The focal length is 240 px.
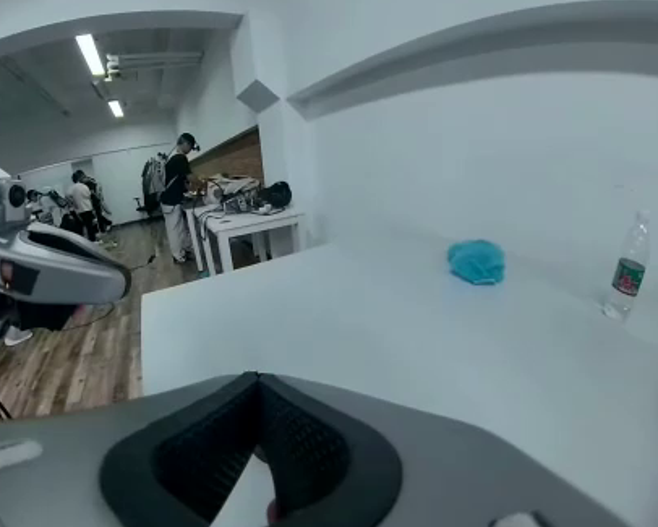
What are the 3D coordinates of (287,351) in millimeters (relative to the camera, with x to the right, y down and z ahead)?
(-63, 144, 386)

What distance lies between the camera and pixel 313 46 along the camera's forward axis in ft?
3.557

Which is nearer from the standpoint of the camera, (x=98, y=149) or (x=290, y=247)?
(x=290, y=247)

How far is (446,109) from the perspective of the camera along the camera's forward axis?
0.862m

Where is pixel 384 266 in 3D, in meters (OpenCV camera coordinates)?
(0.157, 0.009, 0.703)

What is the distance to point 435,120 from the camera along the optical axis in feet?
3.003

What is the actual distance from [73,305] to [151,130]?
21.428 ft

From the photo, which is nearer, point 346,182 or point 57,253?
point 57,253

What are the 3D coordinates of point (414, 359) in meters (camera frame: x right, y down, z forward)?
(0.135, 0.146, 0.375)

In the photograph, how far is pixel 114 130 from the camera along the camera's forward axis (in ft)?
12.452

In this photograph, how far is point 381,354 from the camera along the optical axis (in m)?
0.386

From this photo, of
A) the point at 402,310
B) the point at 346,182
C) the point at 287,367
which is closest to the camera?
the point at 287,367

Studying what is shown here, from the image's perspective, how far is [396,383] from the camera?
1.083 feet

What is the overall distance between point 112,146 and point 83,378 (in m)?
5.708

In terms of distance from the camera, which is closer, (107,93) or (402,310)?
(402,310)

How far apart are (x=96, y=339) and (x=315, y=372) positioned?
197.2 cm

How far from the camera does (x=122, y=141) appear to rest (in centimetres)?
396.6

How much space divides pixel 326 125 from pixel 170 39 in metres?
3.209

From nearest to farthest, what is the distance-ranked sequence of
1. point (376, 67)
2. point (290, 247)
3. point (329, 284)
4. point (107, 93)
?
point (329, 284) → point (376, 67) → point (290, 247) → point (107, 93)

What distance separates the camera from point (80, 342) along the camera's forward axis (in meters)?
1.194

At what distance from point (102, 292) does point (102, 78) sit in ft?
15.466

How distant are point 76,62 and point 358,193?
5.043 meters

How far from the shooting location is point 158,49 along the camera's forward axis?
248.4 cm
